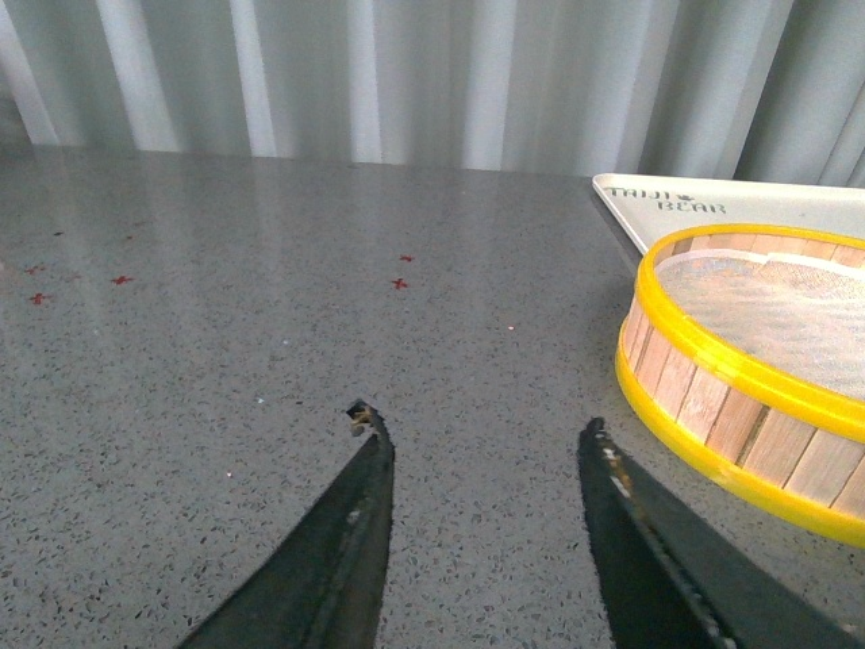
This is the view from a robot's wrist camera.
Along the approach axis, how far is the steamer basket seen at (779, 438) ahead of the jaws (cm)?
9.9

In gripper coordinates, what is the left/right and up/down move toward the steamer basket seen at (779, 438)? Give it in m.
0.141 to the right / 0.085 down

